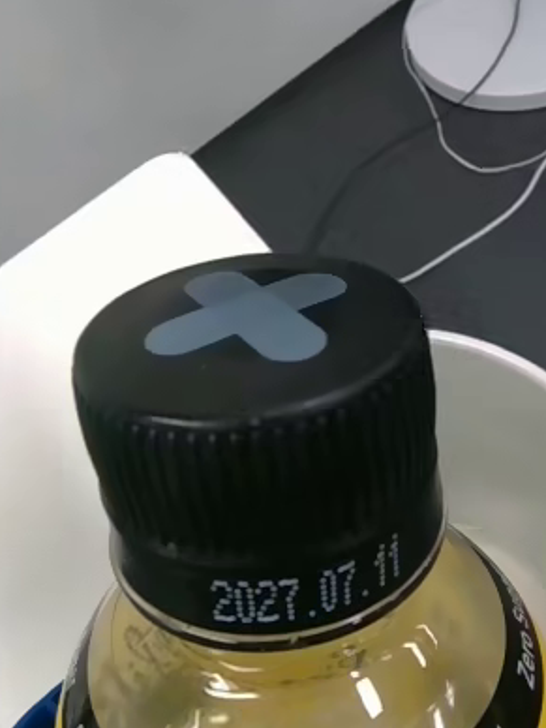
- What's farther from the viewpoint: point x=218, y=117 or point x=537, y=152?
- Point x=218, y=117.
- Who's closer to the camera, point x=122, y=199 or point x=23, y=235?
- Point x=122, y=199.
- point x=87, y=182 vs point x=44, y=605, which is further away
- Point x=87, y=182.
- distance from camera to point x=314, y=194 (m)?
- 1.70 m.
